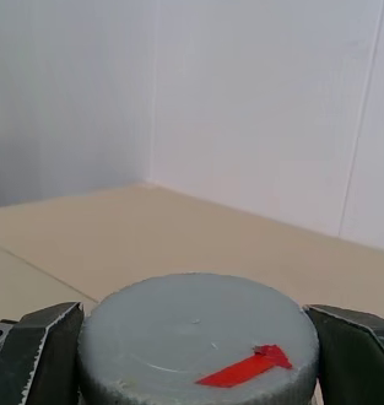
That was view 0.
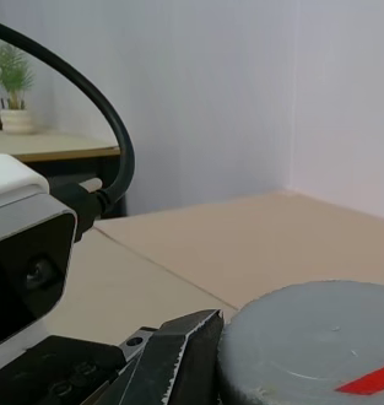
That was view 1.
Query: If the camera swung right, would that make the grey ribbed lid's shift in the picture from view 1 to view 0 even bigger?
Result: yes
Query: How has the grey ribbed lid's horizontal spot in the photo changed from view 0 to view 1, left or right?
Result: right
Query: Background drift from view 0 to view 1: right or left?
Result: right
